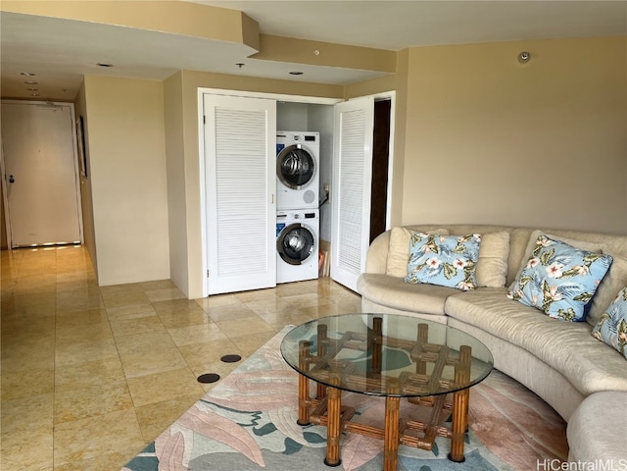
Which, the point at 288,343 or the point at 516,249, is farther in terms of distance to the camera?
the point at 516,249

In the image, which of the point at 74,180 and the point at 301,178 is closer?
the point at 301,178

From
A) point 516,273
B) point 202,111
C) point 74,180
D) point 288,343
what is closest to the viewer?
point 288,343

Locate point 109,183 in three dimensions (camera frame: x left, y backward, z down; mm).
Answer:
(2054, -4879, -527)

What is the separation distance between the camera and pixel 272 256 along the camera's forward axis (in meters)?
4.95

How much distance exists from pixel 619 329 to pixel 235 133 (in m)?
3.42

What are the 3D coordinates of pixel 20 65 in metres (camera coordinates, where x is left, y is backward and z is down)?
(2.41, -3.98, -1.39)

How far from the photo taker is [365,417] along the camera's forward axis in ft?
8.32

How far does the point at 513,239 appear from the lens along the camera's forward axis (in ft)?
11.7

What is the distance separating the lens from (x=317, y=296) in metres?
4.76

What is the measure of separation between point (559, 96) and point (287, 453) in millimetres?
3297

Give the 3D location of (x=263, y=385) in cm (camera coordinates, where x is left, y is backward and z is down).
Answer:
(30, -290, 89)

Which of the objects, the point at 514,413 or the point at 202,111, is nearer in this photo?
the point at 514,413

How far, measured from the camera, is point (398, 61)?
13.7 ft

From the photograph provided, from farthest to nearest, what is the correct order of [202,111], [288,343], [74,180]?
1. [74,180]
2. [202,111]
3. [288,343]

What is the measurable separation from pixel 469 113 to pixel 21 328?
4.02m

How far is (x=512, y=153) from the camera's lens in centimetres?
397

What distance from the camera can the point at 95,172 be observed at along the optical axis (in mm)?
4809

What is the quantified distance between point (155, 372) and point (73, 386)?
0.46 meters

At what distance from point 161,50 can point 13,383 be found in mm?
2349

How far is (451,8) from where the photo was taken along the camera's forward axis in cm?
300

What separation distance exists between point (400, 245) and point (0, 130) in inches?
227

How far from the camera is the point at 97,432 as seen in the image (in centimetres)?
240
